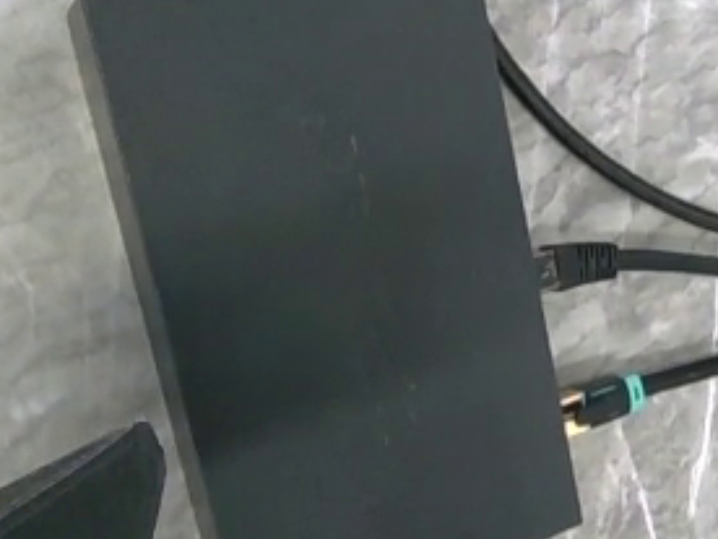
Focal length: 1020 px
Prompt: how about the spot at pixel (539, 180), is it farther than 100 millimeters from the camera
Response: yes

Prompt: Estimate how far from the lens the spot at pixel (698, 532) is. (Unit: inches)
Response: ~12.9 inches

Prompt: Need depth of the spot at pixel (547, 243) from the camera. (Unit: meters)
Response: ~0.304 meters

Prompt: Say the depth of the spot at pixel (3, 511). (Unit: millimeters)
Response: ~111 millimeters

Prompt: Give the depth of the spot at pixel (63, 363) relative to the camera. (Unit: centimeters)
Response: ~25.3 centimeters

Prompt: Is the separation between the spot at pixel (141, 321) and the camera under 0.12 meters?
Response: no

